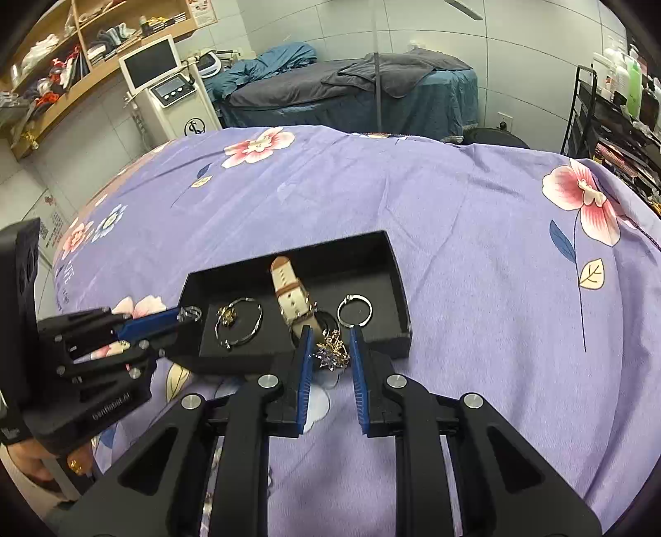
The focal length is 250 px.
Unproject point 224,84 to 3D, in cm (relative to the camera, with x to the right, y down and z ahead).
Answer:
(-70.6, -123.3, 127.7)

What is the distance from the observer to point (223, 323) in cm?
22.5

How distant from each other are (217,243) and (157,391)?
0.199 meters

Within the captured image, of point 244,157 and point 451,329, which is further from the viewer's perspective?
point 244,157

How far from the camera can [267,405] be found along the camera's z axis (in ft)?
0.223

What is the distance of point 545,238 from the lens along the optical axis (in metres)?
0.187

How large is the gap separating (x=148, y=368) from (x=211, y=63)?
2393 millimetres

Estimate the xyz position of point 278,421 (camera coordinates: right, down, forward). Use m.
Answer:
(-0.014, 0.043, 0.061)

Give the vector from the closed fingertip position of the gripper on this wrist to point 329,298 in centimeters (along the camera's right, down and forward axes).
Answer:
(-0.1, -0.9, 9.2)

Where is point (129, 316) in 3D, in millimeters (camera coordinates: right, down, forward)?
(-149, 37, 143)

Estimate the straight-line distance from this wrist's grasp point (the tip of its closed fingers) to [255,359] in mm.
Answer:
68

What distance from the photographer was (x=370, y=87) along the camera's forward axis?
2.198ft

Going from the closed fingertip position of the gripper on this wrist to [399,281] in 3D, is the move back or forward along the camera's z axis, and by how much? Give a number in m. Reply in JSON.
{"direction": "forward", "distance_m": 0.039}

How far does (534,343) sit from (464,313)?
0.065 metres

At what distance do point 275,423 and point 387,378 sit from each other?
39 millimetres

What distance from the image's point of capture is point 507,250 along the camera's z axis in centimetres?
19.7

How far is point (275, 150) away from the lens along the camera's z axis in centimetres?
44.7

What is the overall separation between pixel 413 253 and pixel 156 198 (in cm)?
53.5

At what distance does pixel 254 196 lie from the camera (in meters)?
0.359

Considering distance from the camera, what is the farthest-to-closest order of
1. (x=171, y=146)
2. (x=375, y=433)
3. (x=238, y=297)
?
(x=171, y=146) > (x=238, y=297) > (x=375, y=433)

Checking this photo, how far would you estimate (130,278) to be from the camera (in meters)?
0.305

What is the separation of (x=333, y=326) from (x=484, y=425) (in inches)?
5.88

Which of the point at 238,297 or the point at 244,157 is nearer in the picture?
the point at 238,297

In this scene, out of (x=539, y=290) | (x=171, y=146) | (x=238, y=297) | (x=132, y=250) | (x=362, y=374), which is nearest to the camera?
(x=362, y=374)

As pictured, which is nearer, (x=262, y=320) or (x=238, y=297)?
(x=262, y=320)

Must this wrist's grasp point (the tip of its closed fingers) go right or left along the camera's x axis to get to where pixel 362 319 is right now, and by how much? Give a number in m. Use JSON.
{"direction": "right", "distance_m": 0.026}

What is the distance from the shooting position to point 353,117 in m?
0.820
